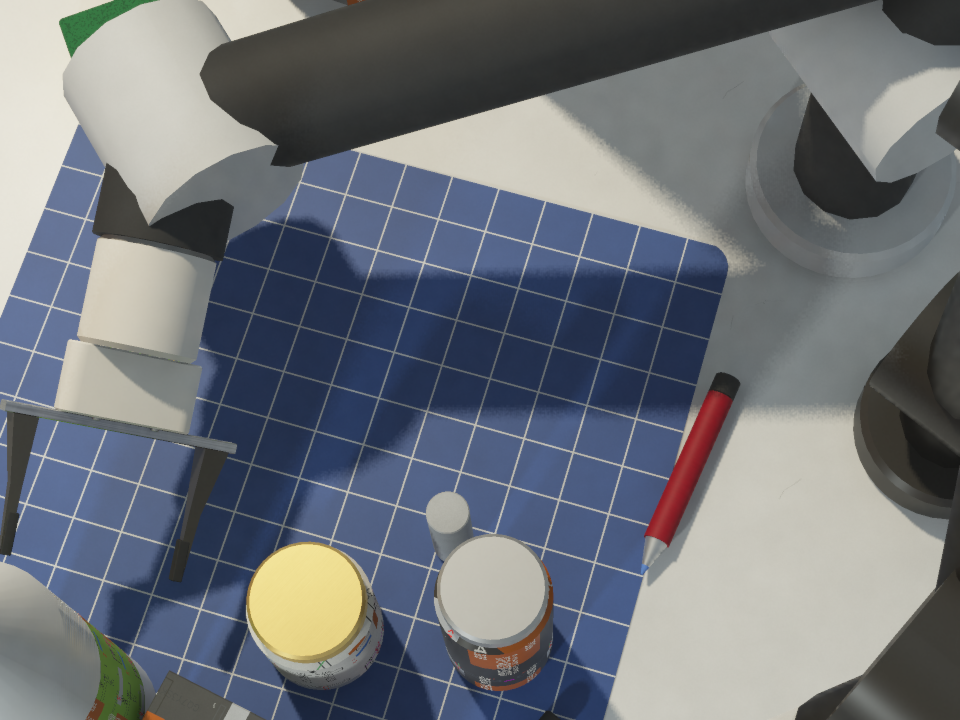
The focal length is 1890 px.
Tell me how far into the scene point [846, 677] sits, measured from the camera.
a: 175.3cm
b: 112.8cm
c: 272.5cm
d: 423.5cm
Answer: b: 112.8cm
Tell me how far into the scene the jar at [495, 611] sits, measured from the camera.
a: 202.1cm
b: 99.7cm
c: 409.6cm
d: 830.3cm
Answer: b: 99.7cm
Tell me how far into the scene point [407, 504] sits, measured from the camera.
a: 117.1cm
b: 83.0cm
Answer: a: 117.1cm
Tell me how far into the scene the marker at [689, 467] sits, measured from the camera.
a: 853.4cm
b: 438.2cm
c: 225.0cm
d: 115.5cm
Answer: d: 115.5cm
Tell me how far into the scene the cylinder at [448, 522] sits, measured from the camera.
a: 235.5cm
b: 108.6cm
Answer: b: 108.6cm
